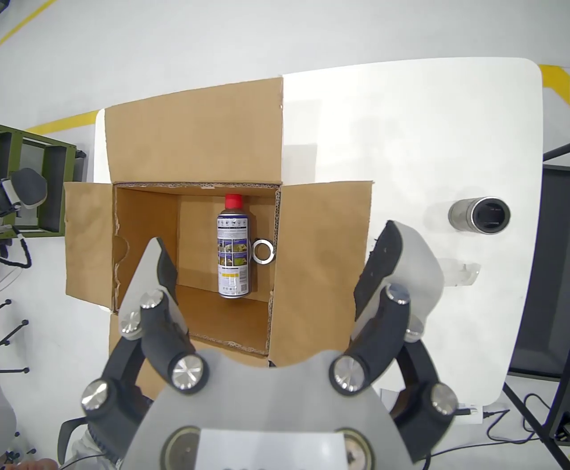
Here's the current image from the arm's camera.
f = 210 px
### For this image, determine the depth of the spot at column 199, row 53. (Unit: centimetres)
Its depth is about 124.5 centimetres.

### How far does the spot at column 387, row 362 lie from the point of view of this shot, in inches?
2.4 inches, roughly.

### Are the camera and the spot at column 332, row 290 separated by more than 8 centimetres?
Yes.

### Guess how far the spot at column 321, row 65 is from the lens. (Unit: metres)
It's about 1.029 metres away.

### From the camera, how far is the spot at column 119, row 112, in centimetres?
It's about 32.0 centimetres away.

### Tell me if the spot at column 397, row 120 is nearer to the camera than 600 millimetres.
Yes.

